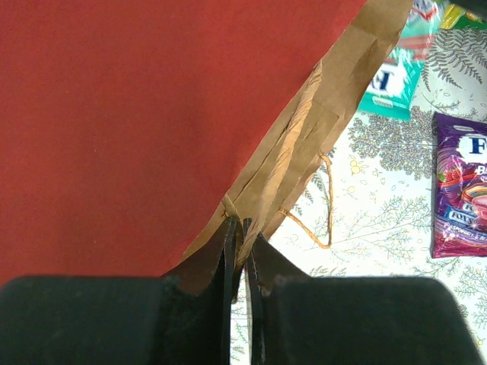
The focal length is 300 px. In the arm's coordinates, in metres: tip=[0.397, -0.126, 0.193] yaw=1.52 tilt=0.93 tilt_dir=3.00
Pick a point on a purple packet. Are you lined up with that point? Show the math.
Purple packet: pixel (460, 209)
Going straight down, the gripper lands at: (220, 211)
Offset right in the image: about 0.280 m
Offset up in the image: about 0.001 m
Image right, in the arm's axes = (cos(yaw), sin(yaw)) = (cos(1.52), sin(1.52)) = (0.051, 0.999)
Image up, in the arm's axes = (-sin(yaw), cos(yaw)) = (-0.999, 0.051)
Move = offset right * image right + offset up * image up = 0.280 * (0.051, 0.999) + 0.001 * (-0.999, 0.051) = (0.013, 0.280) m
Goal = tip + move = (0.397, -0.126) + (0.013, 0.280) = (0.410, 0.154) m
Distance to move = sqrt(0.013^2 + 0.280^2) = 0.280 m
Lined up (within 0.02 m)? 0.280 >= 0.02, so no
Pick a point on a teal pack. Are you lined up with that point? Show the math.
Teal pack: pixel (388, 96)
Going straight down, the gripper lands at: (220, 211)
Offset right in the image: about 0.186 m
Offset up in the image: about 0.128 m
Image right, in the arm's axes = (cos(yaw), sin(yaw)) = (cos(1.52), sin(1.52)) = (0.051, 0.999)
Image up, in the arm's axes = (-sin(yaw), cos(yaw)) = (-0.999, 0.051)
Move = offset right * image right + offset up * image up = 0.186 * (0.051, 0.999) + 0.128 * (-0.999, 0.051) = (-0.118, 0.192) m
Goal = tip + move = (0.397, -0.126) + (-0.118, 0.192) = (0.279, 0.066) m
Distance to move = sqrt((-0.118)^2 + 0.192^2) = 0.225 m
Lined up (within 0.02 m)? 0.225 >= 0.02, so no
